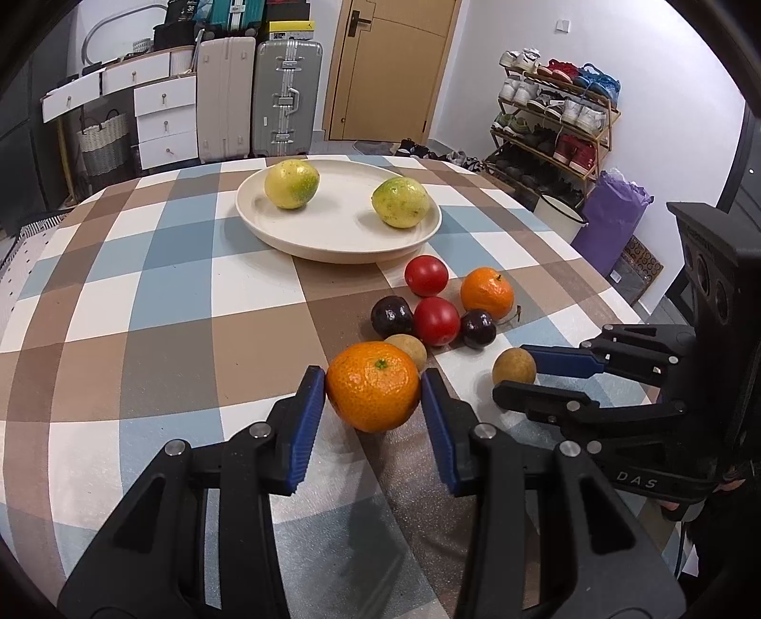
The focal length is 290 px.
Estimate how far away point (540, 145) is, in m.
1.192
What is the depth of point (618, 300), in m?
0.285
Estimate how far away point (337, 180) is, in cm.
33.1
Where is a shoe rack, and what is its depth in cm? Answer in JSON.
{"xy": [557, 119], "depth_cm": 101.2}
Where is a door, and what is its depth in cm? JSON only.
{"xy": [385, 67], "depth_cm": 166.3}
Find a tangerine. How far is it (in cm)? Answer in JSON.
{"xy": [374, 386], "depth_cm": 11.0}
